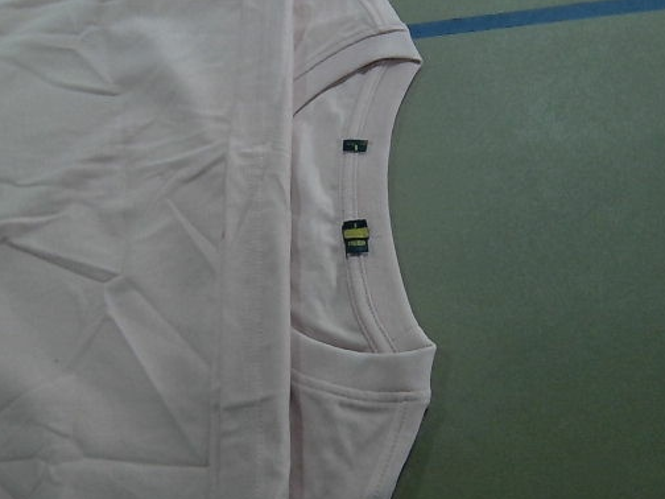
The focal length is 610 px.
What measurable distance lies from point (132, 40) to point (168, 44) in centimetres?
2.5

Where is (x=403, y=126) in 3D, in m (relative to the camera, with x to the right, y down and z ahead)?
(0.036, -0.064, 0.315)

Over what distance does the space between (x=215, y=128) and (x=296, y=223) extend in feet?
0.249

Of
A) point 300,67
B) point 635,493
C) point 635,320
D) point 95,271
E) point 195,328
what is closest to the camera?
point 635,493

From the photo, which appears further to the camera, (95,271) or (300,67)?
(300,67)

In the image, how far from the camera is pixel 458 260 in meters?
0.283

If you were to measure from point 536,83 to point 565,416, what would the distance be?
0.533ft

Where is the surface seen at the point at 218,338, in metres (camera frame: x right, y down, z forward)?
(-0.054, 0.042, 0.289)

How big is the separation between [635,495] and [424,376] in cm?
9.1

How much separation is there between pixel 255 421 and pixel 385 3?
0.774ft

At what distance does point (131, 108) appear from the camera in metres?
0.350

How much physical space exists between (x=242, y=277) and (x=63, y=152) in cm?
14.1

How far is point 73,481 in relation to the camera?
27.7cm

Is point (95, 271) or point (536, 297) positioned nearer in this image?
point (536, 297)

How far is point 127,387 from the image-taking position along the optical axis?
0.289 m

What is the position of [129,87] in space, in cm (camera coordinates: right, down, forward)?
(-11.9, -9.5, 35.6)

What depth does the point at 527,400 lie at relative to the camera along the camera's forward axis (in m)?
0.256

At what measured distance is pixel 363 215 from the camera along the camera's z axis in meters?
0.299

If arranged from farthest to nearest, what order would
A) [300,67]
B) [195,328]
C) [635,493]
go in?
1. [300,67]
2. [195,328]
3. [635,493]

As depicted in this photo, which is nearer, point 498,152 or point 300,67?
point 498,152

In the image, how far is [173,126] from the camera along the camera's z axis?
1.112 feet

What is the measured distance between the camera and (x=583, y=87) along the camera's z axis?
11.96 inches

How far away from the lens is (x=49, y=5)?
1.289ft
